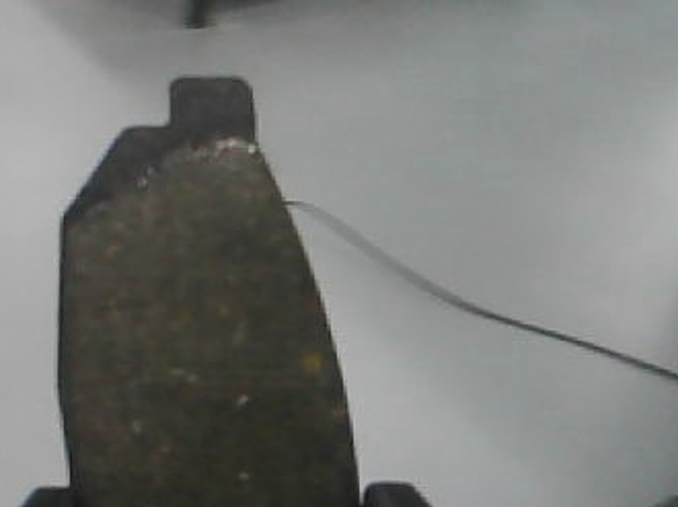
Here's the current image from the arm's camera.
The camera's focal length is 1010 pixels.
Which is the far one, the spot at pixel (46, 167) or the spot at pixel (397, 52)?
the spot at pixel (397, 52)
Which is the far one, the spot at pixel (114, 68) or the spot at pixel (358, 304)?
the spot at pixel (114, 68)
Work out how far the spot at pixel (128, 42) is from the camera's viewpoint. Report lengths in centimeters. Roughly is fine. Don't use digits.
two hundred fifty-seven centimetres
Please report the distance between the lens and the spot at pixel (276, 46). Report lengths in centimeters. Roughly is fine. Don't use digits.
two hundred sixty-three centimetres
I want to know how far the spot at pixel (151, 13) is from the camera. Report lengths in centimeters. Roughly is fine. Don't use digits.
two hundred seventy-three centimetres
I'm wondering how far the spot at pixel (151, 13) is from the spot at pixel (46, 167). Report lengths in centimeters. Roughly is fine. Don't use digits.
eighty-five centimetres
